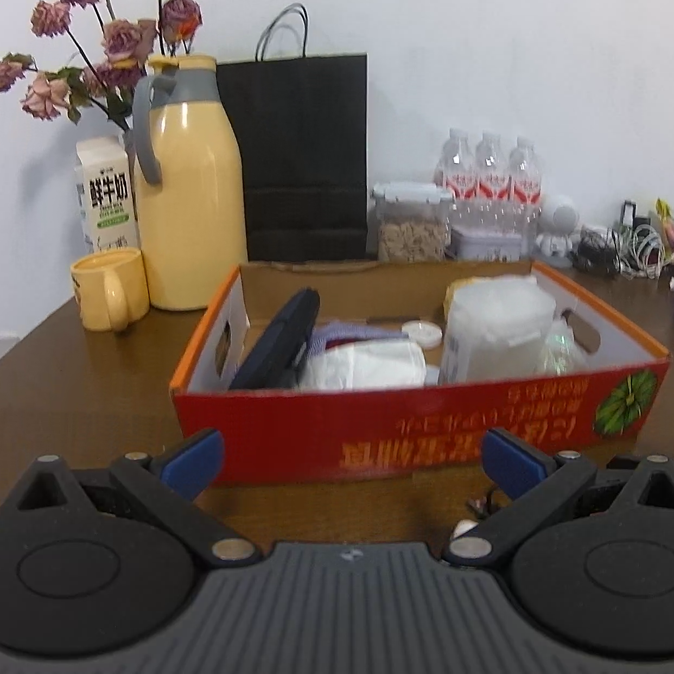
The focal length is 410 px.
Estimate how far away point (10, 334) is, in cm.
72.0
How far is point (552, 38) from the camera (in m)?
0.54
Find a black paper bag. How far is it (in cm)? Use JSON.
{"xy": [297, 114], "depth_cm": 50.8}
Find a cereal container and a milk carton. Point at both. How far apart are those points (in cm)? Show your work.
Cereal container: at (411, 212), depth ≈ 55.5 cm
Milk carton: at (104, 187), depth ≈ 46.2 cm
Gap in the image plane ≈ 43.1 cm
Depth gap = 55.5 - 46.2 = 9.3 cm
Distance = sqrt(gap in the image plane^2 + depth gap^2) = sqrt(43.1^2 + 9.3^2) = 44.1 cm
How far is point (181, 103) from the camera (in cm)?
37.9
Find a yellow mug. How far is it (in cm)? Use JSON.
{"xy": [110, 285], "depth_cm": 37.1}
